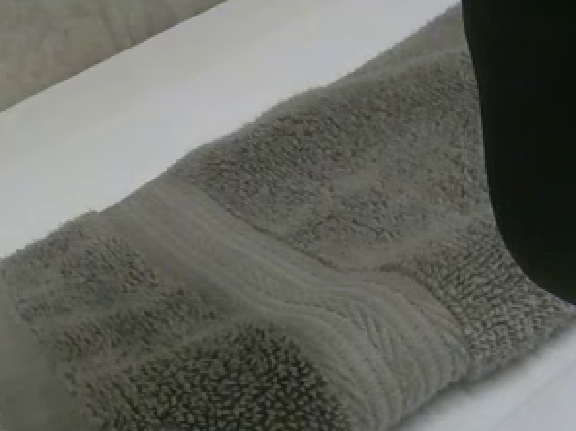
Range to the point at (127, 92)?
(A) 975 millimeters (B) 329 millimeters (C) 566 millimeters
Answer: C
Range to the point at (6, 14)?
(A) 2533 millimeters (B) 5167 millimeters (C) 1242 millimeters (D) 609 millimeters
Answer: D
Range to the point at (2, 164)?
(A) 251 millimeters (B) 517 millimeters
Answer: B
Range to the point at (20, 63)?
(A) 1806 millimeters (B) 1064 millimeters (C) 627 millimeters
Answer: C
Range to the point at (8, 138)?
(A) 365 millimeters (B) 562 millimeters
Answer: B
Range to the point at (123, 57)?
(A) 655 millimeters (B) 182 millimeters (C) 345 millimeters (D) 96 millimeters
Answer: A
